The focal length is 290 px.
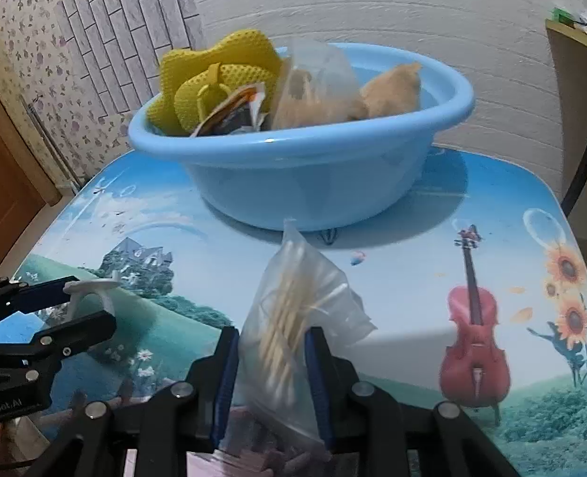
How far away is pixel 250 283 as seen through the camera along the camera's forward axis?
18.2 centimetres

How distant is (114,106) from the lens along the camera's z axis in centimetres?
90.9

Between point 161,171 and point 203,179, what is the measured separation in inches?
7.14

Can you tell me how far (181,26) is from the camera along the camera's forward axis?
62.5 centimetres

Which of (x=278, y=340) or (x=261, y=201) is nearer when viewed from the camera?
(x=278, y=340)

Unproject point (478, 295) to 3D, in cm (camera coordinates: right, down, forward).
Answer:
(11.6, 3.3, 15.2)

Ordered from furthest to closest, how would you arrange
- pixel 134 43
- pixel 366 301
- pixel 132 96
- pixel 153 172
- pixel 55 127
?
pixel 55 127 → pixel 132 96 → pixel 134 43 → pixel 153 172 → pixel 366 301

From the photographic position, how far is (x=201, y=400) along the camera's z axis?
7.1cm

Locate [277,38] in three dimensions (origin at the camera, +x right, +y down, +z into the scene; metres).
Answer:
(-0.031, -0.519, 0.618)

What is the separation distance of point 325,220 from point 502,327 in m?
0.131

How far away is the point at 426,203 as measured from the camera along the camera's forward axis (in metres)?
0.213

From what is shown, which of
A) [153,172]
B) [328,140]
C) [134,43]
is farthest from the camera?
[134,43]

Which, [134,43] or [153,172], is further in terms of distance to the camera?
[134,43]

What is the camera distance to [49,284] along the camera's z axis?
5.88 inches

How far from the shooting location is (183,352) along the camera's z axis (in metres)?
0.152

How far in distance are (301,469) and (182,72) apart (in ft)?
0.753

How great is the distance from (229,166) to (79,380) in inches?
6.83

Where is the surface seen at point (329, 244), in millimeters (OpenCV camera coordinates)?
(24, 4, 195)

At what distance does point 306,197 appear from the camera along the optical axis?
15.9 centimetres

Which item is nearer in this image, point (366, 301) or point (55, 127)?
point (366, 301)

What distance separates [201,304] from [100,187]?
277 mm

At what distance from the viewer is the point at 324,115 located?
5.17 inches

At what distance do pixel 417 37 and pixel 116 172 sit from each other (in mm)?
682
